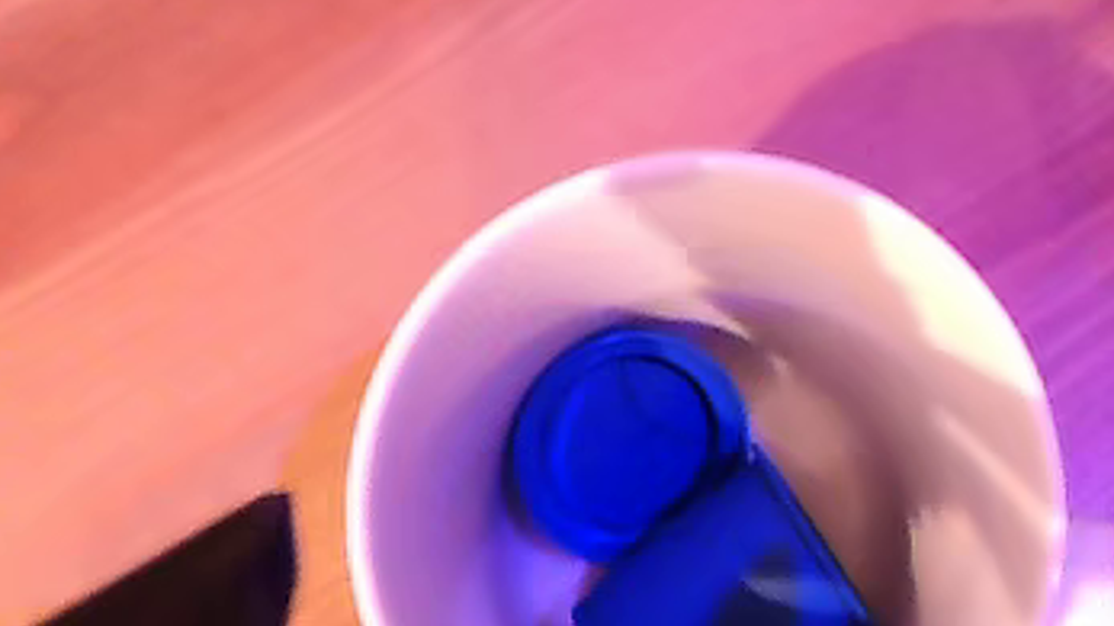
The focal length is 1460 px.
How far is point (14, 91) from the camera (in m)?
0.271
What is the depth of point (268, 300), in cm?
25.7
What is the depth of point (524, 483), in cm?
22.0
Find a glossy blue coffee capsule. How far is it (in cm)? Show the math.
Position in the image: (630, 422)
Edge pixels: (522, 504), (718, 359)
Size in pixels = √((718 − 522)² + (504 − 359)²) = 244 px
Physical size ≈ 3.6 cm
Distance = focal length × physical size / size in pixels = 1460 × 3.6 / 244 = 21.5 cm
